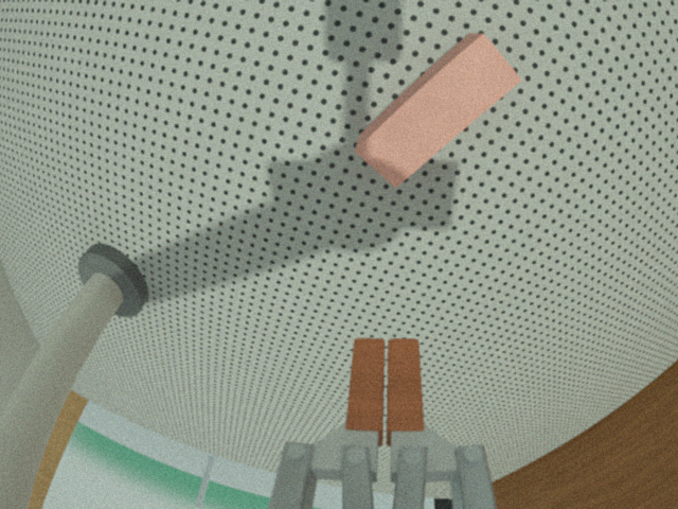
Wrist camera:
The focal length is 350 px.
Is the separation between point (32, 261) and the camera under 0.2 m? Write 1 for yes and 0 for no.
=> 0
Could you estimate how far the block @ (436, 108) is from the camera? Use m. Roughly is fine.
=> 0.17 m
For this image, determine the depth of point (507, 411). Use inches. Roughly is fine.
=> 16 in
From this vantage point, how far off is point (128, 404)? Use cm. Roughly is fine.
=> 56 cm
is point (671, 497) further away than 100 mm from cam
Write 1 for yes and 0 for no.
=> 1
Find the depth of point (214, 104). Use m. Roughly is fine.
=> 0.21 m
